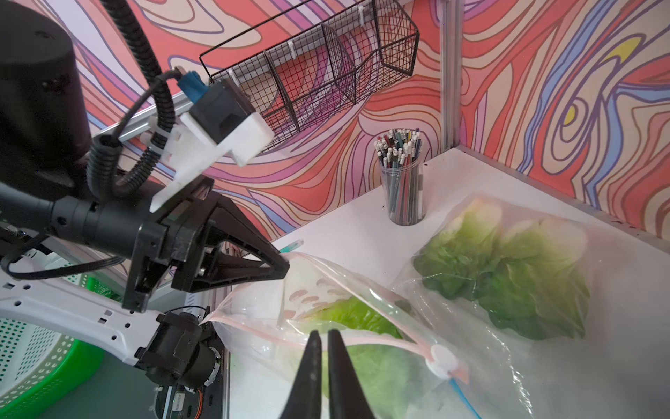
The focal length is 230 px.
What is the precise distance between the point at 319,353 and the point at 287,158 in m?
0.565

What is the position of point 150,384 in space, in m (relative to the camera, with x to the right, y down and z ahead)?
(-0.339, 0.322, 0.459)

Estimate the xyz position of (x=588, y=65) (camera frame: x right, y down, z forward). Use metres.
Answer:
(0.424, -0.213, 0.375)

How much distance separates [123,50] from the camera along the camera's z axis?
1.356ft

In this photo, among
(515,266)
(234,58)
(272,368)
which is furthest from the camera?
(234,58)

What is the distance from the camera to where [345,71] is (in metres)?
0.536

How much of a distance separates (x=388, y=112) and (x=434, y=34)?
18.5cm

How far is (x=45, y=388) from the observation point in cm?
44.7

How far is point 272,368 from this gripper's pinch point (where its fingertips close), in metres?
0.393

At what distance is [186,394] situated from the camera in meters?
0.417

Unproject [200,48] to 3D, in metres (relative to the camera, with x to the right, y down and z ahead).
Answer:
(-0.233, -0.282, 0.442)

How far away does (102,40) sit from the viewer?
1.311 feet

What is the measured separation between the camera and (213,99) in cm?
15.2

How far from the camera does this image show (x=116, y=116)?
458 mm

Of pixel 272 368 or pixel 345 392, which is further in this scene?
pixel 272 368

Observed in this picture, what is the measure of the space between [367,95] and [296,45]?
0.662ft

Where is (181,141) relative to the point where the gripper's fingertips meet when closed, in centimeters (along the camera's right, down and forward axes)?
(-10.1, -9.5, 7.1)

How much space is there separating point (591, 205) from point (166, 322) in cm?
77.9

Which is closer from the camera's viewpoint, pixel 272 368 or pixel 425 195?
pixel 272 368

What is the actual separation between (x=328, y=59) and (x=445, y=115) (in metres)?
0.376

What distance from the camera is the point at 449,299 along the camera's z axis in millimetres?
396

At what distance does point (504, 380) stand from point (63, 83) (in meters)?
0.496

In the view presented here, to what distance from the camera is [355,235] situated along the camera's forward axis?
570 mm

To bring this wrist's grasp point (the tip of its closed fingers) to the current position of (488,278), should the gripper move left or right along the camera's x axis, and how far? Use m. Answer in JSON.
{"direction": "right", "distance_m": 0.223}

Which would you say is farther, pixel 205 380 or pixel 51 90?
pixel 205 380

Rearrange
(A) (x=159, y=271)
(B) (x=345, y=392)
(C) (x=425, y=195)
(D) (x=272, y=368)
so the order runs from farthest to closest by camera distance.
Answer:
(C) (x=425, y=195)
(D) (x=272, y=368)
(A) (x=159, y=271)
(B) (x=345, y=392)

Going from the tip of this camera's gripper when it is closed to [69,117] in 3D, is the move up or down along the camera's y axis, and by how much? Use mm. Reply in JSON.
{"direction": "up", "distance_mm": 99}
